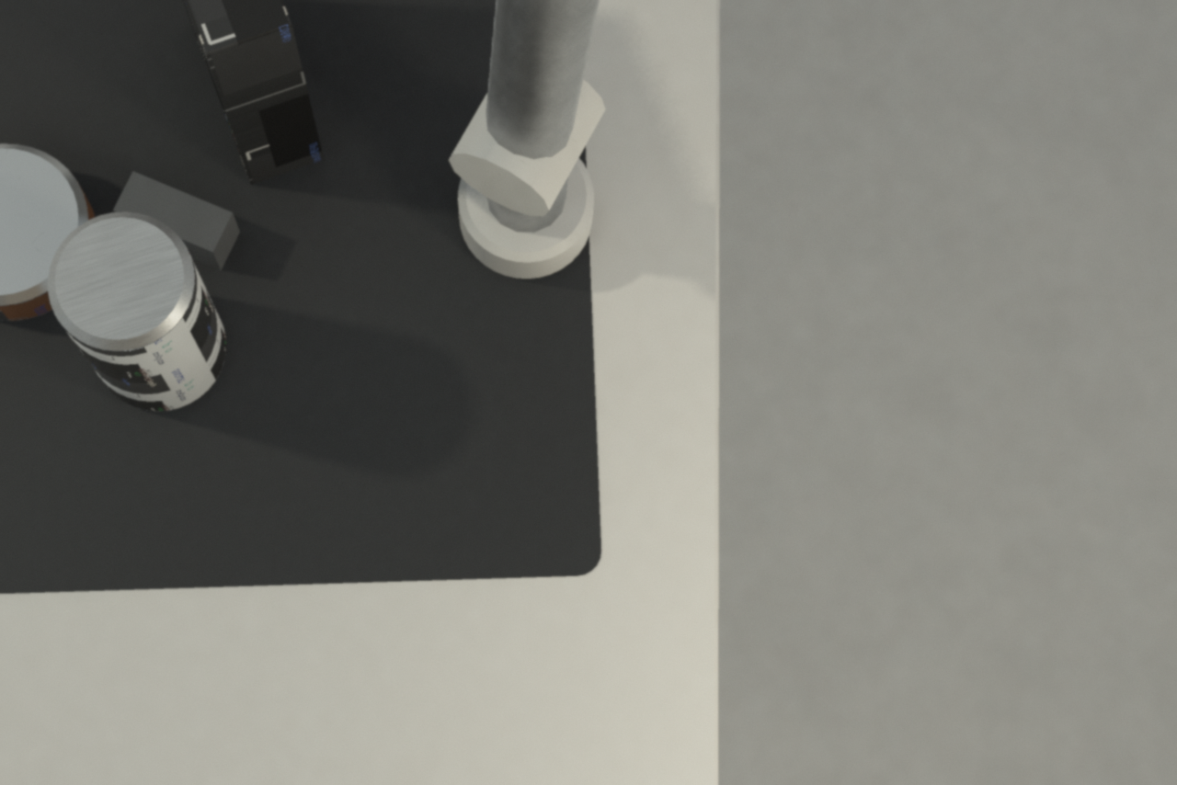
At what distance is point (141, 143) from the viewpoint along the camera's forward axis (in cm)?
111.6

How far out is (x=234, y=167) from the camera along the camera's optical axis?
111.5cm

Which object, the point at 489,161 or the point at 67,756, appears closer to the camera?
the point at 489,161

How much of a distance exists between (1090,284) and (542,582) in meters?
0.913

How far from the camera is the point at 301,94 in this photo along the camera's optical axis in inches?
40.46

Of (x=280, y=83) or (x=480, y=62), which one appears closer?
(x=280, y=83)

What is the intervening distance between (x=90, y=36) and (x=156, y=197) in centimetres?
11.3

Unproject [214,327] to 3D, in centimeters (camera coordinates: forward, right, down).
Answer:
(104.4, -18.2, -3.2)

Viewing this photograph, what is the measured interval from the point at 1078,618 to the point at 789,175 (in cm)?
44.7

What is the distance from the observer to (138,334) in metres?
0.965

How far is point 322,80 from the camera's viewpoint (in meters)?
1.128

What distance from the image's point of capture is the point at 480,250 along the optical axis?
108.4cm

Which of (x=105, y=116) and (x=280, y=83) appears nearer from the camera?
(x=280, y=83)

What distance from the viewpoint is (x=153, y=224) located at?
97.8cm

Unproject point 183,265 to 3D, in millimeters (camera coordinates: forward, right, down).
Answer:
(974, -184, -58)

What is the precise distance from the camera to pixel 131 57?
1.128m

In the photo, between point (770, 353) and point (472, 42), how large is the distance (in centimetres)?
72.6
